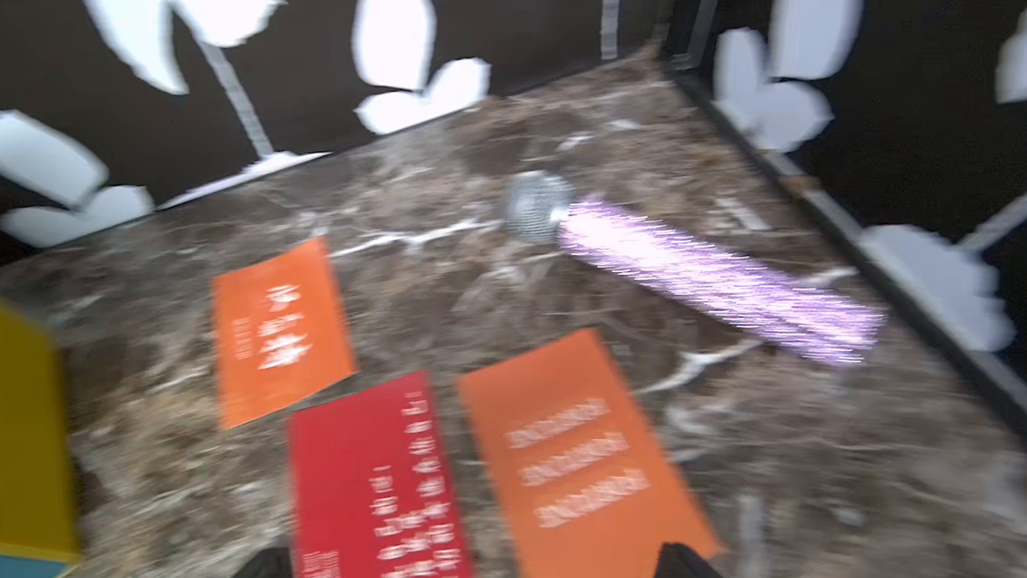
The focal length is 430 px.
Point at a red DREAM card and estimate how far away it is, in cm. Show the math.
Location: (381, 554)
Opposite edges: (296, 535), (454, 499)
Apparent span = sqrt((454 - 296)^2 + (535 - 499)^2) = 162 px
True span: about 9.8 cm
Depth = focal length * true span / apparent span = 430 * 9.8 / 162 = 26.0 cm
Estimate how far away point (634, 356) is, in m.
0.290
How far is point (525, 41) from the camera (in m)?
0.441
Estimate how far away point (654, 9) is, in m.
0.450
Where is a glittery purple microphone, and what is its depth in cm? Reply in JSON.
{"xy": [717, 281], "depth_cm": 27.7}
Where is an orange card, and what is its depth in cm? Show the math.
Location: (594, 498)
Opposite edges: (500, 503), (656, 441)
Apparent span = sqrt((656 - 500)^2 + (503 - 441)^2) = 168 px
True span: about 10.0 cm
Depth = focal length * true span / apparent span = 430 * 10.0 / 168 = 25.6 cm
